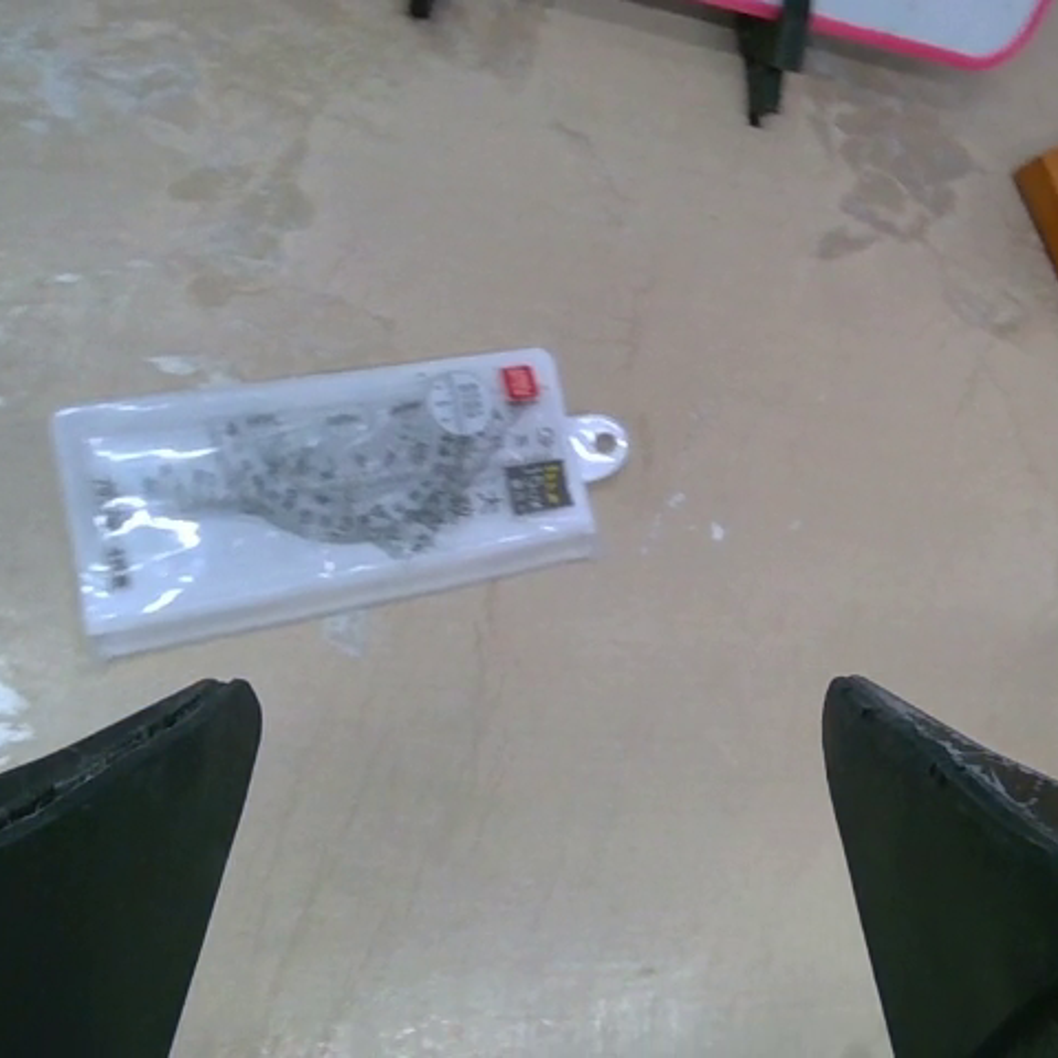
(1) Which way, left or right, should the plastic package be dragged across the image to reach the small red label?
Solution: right
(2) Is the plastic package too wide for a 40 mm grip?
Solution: Yes
